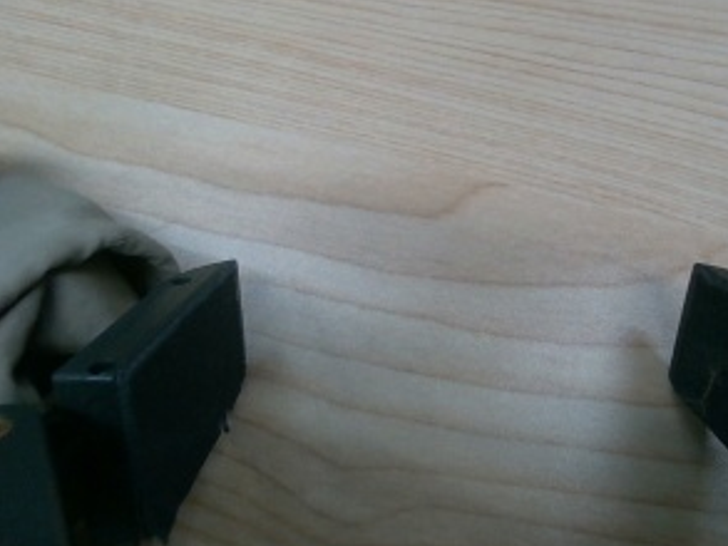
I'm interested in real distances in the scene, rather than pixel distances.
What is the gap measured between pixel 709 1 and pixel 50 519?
0.595 ft

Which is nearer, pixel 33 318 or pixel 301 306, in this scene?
pixel 33 318

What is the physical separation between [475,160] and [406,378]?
0.053 m

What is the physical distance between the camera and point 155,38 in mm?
147

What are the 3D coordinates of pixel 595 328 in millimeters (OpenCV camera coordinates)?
(45, 11, 102)

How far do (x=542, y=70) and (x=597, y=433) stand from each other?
0.089m

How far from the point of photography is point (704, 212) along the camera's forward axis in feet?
0.366

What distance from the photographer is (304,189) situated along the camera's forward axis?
0.398ft

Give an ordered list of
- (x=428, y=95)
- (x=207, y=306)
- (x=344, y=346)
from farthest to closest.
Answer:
(x=428, y=95) > (x=344, y=346) > (x=207, y=306)

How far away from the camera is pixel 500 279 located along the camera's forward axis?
0.354ft

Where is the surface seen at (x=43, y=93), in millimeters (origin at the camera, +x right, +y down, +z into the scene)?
(-80, -45, 141)

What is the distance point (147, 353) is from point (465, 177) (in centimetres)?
7.9

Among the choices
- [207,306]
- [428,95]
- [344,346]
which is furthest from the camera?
[428,95]

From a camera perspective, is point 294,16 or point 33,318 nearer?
point 33,318

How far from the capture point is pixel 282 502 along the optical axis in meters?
0.092

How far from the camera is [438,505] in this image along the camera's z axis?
9.0 centimetres

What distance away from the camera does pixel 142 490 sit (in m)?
0.064

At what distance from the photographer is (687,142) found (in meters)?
0.120

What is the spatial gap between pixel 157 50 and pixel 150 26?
1.1cm

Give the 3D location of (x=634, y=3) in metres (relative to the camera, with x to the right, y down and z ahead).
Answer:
(0.075, -0.075, 0.143)

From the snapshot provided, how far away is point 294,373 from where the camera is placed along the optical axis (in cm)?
10.2

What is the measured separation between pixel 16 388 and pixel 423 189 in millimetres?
82

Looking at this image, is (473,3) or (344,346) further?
(473,3)
